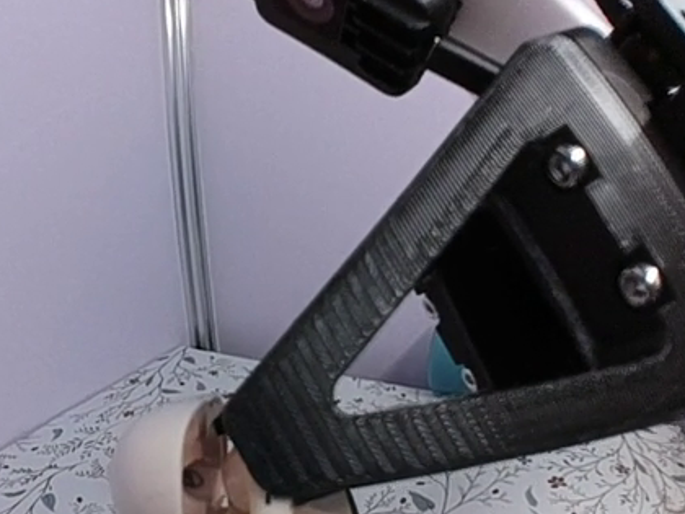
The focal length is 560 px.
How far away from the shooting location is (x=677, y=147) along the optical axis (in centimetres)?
7.9

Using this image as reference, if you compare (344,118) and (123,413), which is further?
(344,118)

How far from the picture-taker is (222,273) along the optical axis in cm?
82.7

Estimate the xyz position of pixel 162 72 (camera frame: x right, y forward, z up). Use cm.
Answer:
(-25.6, 75.0, 27.2)

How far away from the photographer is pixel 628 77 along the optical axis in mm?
82

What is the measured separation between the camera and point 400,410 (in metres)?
0.074

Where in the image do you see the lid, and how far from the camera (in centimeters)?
(157, 472), 6.6 centimeters

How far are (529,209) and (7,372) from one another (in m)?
0.619

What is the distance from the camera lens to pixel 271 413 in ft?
0.243

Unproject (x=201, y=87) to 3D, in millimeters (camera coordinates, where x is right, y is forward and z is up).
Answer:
(-200, 765, 249)

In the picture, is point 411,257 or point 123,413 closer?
point 411,257

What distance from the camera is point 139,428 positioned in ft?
0.232

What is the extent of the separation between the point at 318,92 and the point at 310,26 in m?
0.583

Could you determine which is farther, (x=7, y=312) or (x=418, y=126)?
(x=418, y=126)

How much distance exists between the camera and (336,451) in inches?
2.86

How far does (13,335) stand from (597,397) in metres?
0.626

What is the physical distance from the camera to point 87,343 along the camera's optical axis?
2.134ft

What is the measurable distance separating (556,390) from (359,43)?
0.092m
